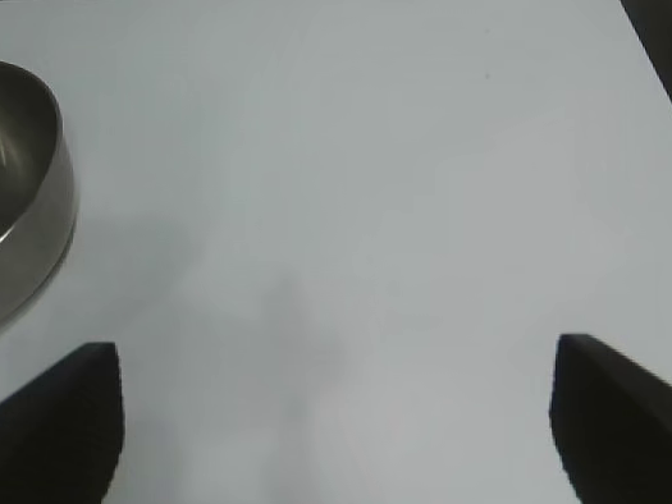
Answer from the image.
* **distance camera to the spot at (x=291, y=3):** 0.58 metres.
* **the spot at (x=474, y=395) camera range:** 0.35 metres.
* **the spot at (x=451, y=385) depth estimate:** 0.36 metres.
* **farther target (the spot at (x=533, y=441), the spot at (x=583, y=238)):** The spot at (x=583, y=238).
